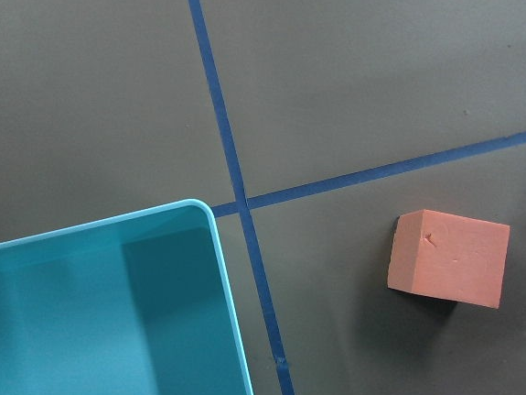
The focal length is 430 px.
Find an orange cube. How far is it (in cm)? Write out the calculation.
Position in the image: (447, 257)
Edges: (441, 298), (456, 215)
Size in the image = √((456 − 441)² + (298 − 215)²) = 84 px
Actual size ≈ 6.0 cm
Depth = focal length × actual size / size in the image = 430 × 6.0 / 84 = 30.7 cm
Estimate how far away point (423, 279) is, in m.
0.302
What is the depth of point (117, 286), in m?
0.359
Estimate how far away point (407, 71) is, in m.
0.371
